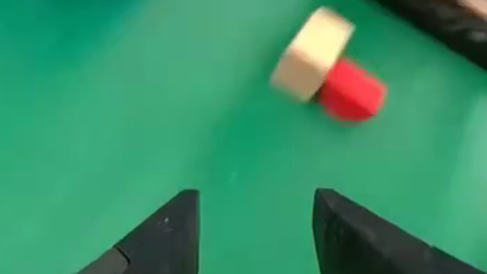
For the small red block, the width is 37 millimetres.
